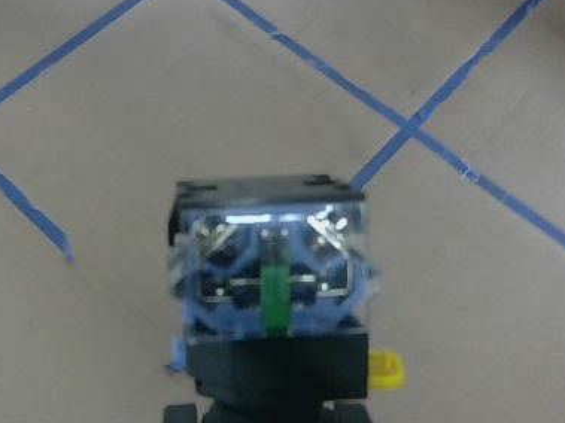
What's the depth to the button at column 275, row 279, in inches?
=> 4.8 inches.
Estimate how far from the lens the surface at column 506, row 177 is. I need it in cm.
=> Roughly 52.2 centimetres.
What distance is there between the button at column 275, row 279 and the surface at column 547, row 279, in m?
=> Estimated: 0.410 metres.
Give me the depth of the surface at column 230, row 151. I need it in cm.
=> Somewhere near 51.2 centimetres.
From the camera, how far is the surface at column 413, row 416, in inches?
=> Maybe 17.3 inches.
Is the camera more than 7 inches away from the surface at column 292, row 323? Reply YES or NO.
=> NO
